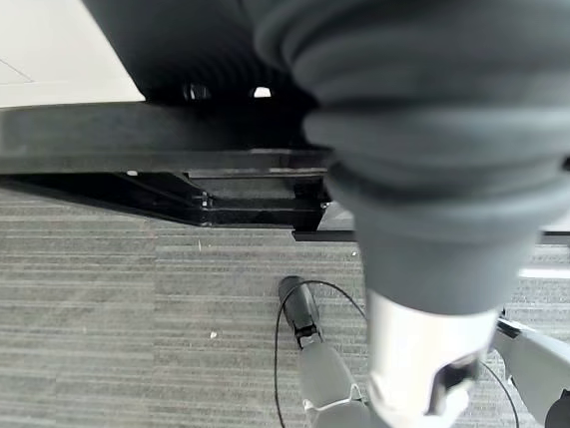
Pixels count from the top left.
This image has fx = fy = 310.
Query: In three-dimensional space, how far apart are point (373, 216) and point (545, 354) (centimetres)?
Result: 50.5 centimetres.
Query: I want the one farther from the camera, point (373, 216) or point (255, 281).
Result: Point (255, 281).
Query: Give me the direct distance from point (241, 53) to point (16, 344). Give it in centimetres.
Result: 90.7 centimetres.
